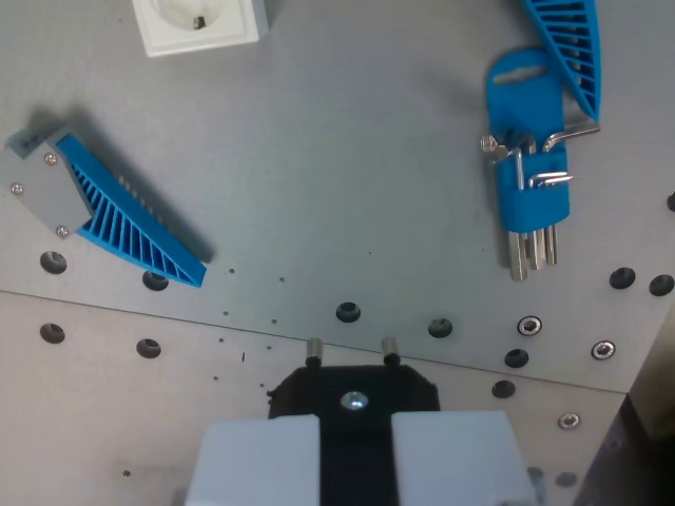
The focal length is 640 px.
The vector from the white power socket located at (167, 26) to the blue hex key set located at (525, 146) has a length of 220mm.
